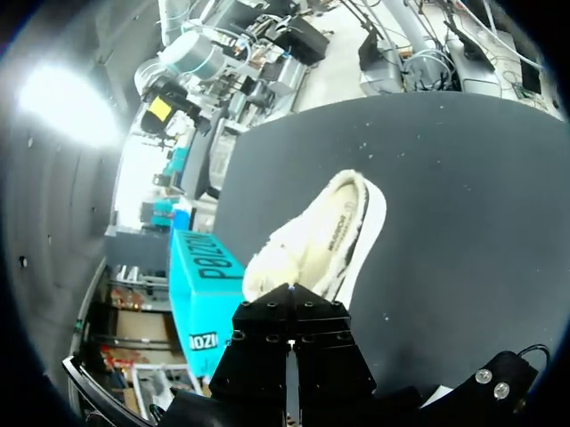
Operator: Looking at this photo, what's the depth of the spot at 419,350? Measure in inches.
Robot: 5.7 in
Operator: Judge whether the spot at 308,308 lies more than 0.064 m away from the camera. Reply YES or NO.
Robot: YES
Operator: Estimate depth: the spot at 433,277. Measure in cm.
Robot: 15.9 cm
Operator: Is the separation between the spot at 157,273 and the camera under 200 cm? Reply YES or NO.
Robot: NO
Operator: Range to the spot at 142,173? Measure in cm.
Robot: 336.9 cm
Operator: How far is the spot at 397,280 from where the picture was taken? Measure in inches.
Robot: 7.6 in
